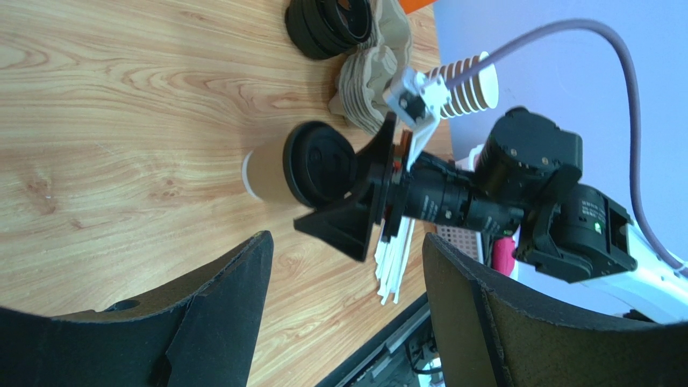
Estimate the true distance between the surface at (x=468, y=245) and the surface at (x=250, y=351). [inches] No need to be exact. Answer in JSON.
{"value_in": 25}

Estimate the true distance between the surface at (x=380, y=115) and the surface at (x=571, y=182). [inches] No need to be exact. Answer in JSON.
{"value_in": 10}

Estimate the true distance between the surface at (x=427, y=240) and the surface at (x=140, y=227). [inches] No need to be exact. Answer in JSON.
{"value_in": 10}

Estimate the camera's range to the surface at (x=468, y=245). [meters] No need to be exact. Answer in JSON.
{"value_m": 0.68}

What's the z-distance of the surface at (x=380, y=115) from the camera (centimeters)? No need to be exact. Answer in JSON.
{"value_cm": 47}

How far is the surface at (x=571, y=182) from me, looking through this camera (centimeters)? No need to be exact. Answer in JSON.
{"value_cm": 26}

